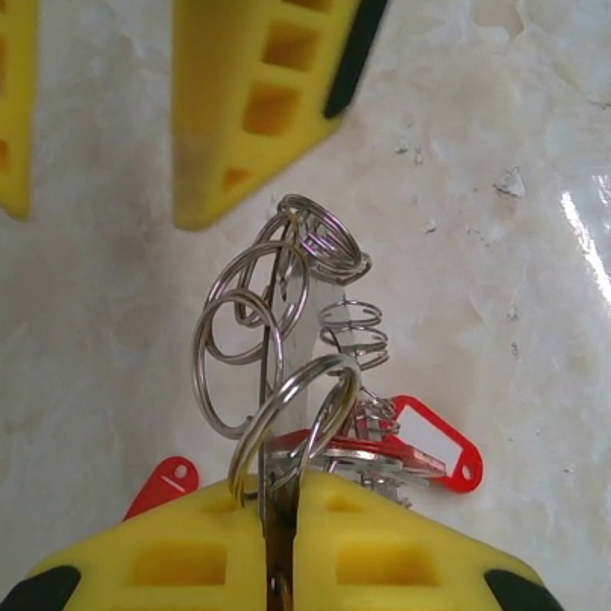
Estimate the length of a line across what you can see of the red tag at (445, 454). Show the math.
Physical span ≈ 4.2 cm
Edges: (395, 410), (478, 484)
Span in the image = √((478 − 395)² + (484 − 410)²) = 111 px
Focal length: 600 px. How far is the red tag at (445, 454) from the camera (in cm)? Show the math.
Depth = focal length × physical span ÷ span in the image = 600 × 4.2 ÷ 111 = 22.7 cm
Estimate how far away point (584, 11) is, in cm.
30.4
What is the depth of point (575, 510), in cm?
22.3
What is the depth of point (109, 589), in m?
0.061
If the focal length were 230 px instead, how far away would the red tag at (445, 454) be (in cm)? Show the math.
Depth = focal length × physical span ÷ span in the image = 230 × 4.2 ÷ 111 = 8.7 cm
